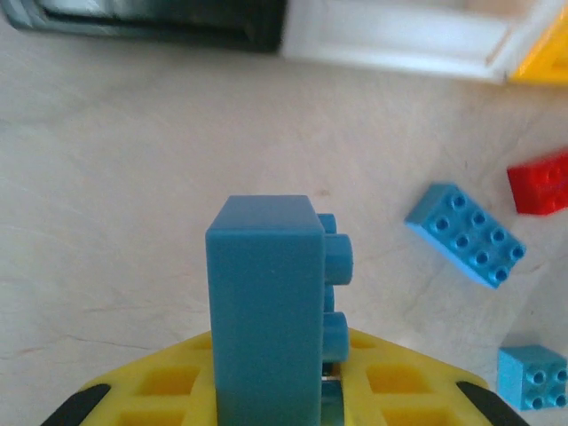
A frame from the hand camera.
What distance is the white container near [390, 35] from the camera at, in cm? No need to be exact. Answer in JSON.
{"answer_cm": 16}

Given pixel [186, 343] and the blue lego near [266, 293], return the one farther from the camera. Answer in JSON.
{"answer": "pixel [186, 343]"}

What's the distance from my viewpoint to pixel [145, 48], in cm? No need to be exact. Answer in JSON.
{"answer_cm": 19}

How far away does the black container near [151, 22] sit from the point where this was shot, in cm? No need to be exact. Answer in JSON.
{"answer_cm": 15}

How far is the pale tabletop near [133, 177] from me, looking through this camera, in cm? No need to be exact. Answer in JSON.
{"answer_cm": 19}

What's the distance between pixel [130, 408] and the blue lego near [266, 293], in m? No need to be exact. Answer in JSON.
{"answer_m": 0.03}

